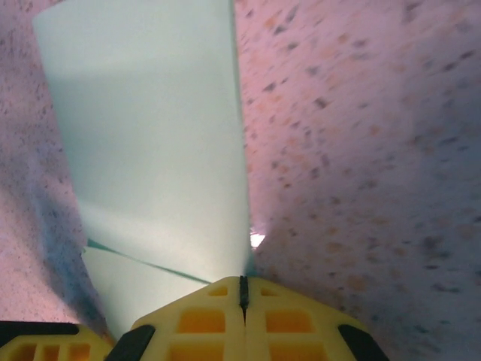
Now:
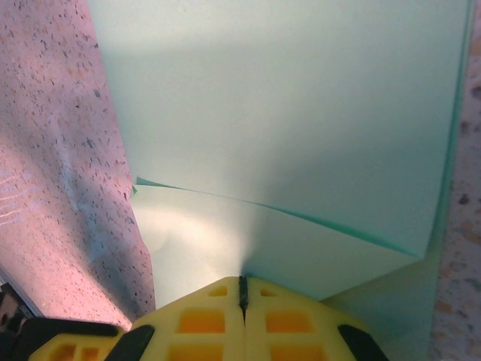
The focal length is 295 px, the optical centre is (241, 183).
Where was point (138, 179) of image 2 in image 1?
[89, 240]
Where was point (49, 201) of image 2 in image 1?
[19, 256]
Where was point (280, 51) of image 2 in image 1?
[164, 177]
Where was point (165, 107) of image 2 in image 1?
[105, 197]
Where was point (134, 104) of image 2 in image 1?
[86, 192]
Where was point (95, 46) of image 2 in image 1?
[59, 150]
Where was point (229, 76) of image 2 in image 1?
[140, 185]
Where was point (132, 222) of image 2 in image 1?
[86, 276]
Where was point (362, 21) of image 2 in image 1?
[197, 170]
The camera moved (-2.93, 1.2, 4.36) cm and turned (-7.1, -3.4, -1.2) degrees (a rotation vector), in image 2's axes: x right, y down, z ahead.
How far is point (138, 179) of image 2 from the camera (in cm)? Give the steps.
In image 1: (89, 240)
Lens distortion: small
Corrected for the turn = (89, 240) rotated by (7.1, 3.4, 1.2) degrees = (112, 199)
Shift in x = 112 - 138 = -26 px
Pixels from centre = 112 - 241 = -129 px
Depth = (focal length * move right - pixels from centre * move ahead) / shift = (295 * (-2.93) - (-129) * 4.36) / (-26) = (-864.35 - (-562.44)) / (-26) = -301.91 / (-26) = 11.6 cm
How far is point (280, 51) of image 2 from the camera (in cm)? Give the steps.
In image 1: (164, 177)
Lens distortion: small
Corrected for the turn = (164, 177) rotated by (7.1, 3.4, 1.2) degrees = (182, 139)
Shift in x = 182 - 280 = -98 px
Pixels from centre = 182 - 241 = -59 px
Depth = (focal length * move right - pixels from centre * move ahead) / shift = (295 * (-2.93) - (-59) * 4.36) / (-98) = (-864.35 - (-257.24)) / (-98) = -607.11 / (-98) = 6.2 cm
